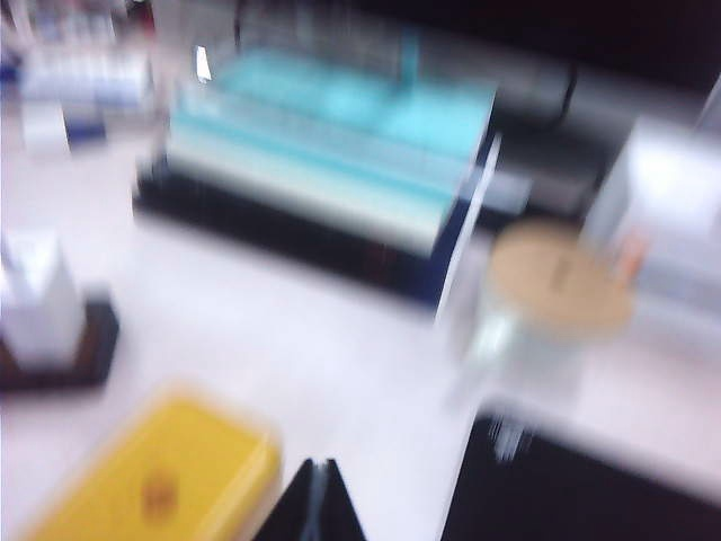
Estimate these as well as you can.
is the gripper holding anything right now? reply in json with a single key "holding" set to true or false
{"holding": false}
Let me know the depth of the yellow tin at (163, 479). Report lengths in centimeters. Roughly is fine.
approx. 22 cm
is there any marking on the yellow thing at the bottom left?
yes, there's a blurry brownish-orange spot on its top.
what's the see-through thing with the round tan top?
a lidded jar
